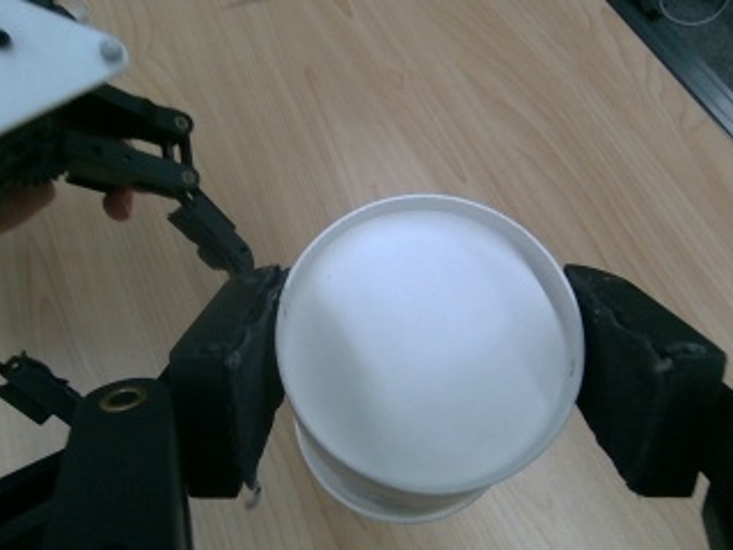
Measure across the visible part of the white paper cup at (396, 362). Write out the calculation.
Actual size: about 5.2 cm
Edge pixels: (288, 392), (577, 314)
Size in the image = sqrt((577 - 288)^2 + (392 - 314)^2) = 299 px
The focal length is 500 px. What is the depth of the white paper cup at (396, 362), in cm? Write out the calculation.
Distance from the camera = focal length * actual size / size in the image = 500 * 5.2 / 299 = 8.7 cm
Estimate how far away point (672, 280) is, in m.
0.315
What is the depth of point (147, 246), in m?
0.326
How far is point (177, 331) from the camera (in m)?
0.305
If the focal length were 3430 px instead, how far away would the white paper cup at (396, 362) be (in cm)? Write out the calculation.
Distance from the camera = focal length * actual size / size in the image = 3430 * 5.2 / 299 = 59.7 cm
